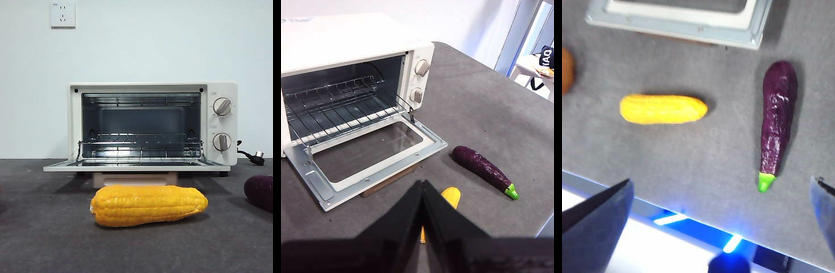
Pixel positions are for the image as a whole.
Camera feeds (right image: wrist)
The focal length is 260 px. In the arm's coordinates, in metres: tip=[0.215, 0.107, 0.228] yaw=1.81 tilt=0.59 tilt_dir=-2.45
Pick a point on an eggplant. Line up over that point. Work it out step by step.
Eggplant: pixel (777, 119)
Spot straight below the gripper: (767, 180)
Gap right in the image ≈ 0.015 m
Gap up in the image ≈ 0.073 m
Image right, in the arm's axes = (cos(yaw), sin(yaw)) = (cos(1.81), sin(1.81)) = (-0.237, 0.972)
Image up, in the arm's axes = (-sin(yaw), cos(yaw)) = (-0.972, -0.237)
Move = gap right * image right + gap up * image up = 0.015 * (-0.237, 0.972) + 0.073 * (-0.972, -0.237) = (-0.075, -0.003) m
New position = tip + move = (0.215, 0.107) + (-0.075, -0.003) = (0.140, 0.104) m
Length of the move = sqrt((-0.075)^2 + (-0.003)^2) = 0.075 m
Lined up before moving (within 0.02 m)? 0.075 >= 0.02, so no
